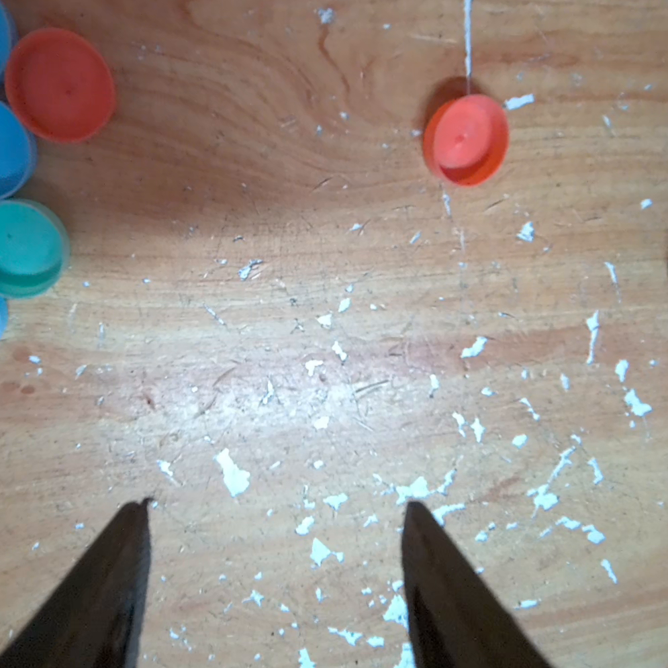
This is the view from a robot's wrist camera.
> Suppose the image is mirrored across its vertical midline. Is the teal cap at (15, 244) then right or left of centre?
Right
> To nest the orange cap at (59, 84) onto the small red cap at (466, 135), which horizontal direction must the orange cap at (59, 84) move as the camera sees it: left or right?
Right
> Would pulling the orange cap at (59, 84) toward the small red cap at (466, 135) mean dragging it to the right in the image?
Yes
